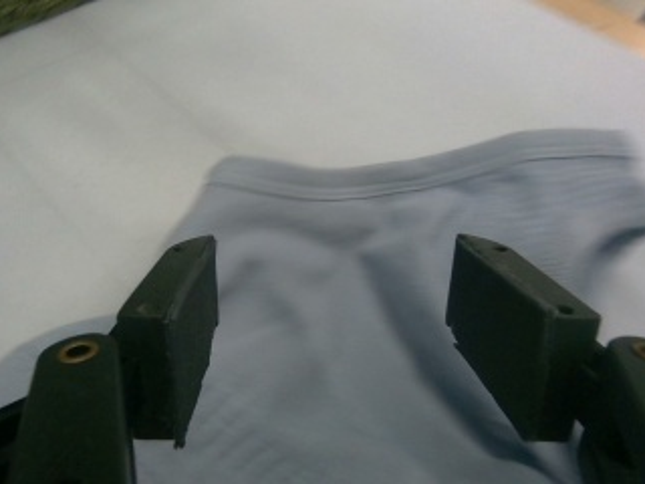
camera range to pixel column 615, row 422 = 6 cm.
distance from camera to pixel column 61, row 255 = 20 cm.
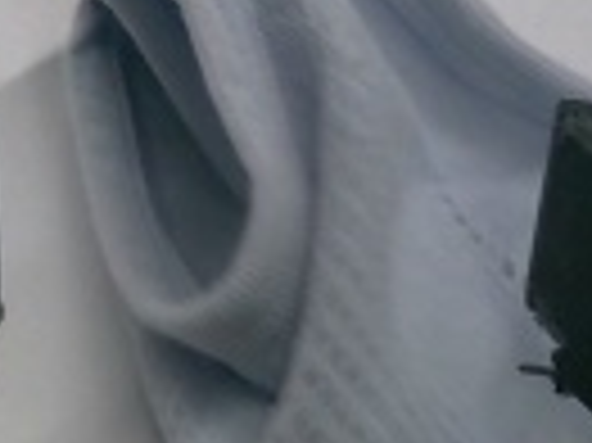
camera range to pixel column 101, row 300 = 17 cm.
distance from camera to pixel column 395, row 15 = 21 cm.
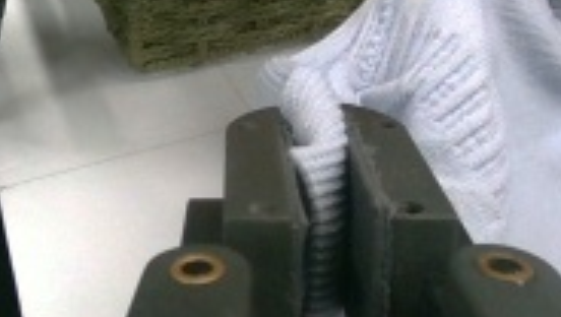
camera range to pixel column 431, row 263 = 8 cm.
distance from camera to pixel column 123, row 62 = 31 cm.
